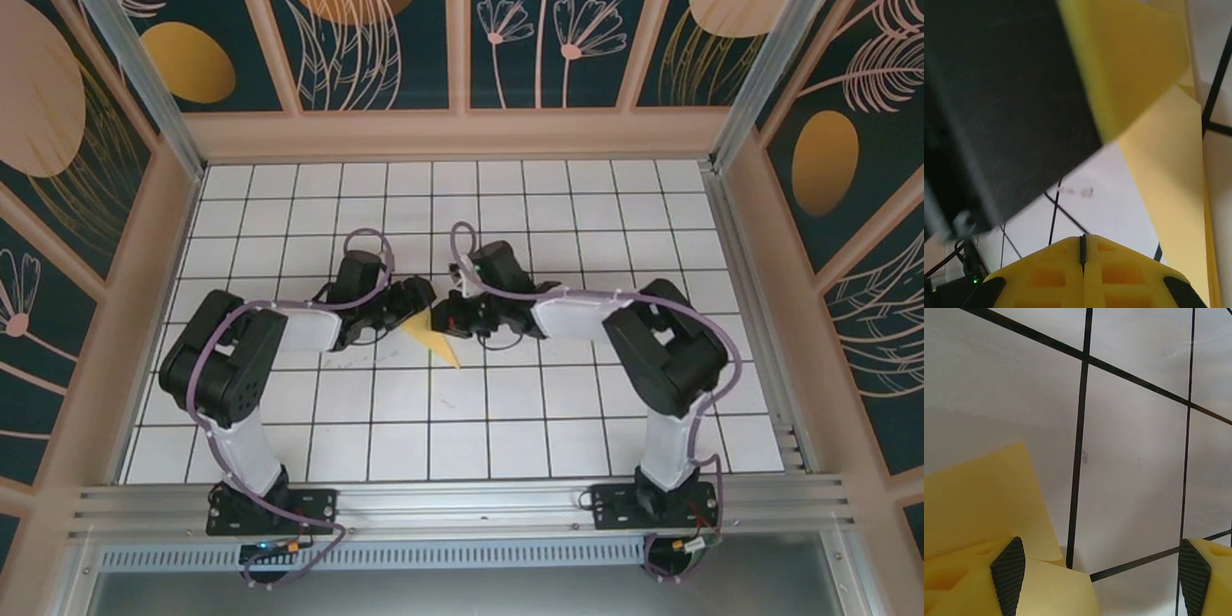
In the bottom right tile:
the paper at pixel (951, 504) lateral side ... Left.
